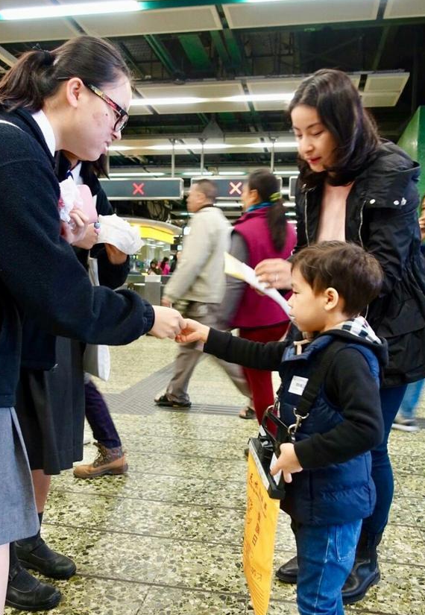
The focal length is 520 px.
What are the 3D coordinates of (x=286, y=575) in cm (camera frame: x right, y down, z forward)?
(25, 90, 173)

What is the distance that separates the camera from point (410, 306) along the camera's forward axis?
1444 mm

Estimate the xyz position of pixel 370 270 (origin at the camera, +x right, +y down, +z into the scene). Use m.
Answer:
(0.36, -0.08, 1.20)

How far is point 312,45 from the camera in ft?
27.9

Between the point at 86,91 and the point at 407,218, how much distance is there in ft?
2.90

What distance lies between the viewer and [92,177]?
164 cm

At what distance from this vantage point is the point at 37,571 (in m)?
1.76

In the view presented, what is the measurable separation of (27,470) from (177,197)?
9.96m

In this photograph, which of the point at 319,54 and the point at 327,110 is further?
the point at 319,54

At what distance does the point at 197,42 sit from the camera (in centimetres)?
778

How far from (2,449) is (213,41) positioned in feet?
25.3

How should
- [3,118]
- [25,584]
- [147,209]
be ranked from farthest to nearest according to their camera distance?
[147,209], [25,584], [3,118]

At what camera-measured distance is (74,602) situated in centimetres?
160

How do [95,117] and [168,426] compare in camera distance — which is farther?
[168,426]

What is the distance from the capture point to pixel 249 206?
298 centimetres

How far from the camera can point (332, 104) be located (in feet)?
4.54

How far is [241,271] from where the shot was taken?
5.36ft

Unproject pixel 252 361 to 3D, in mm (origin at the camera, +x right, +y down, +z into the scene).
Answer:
(112, 151, 1455)

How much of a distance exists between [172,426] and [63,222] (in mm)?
2396

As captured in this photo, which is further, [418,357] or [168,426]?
[168,426]

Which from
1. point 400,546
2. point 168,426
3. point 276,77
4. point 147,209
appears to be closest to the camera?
point 400,546

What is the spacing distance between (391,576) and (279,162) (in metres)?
13.9

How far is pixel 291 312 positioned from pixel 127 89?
68 centimetres
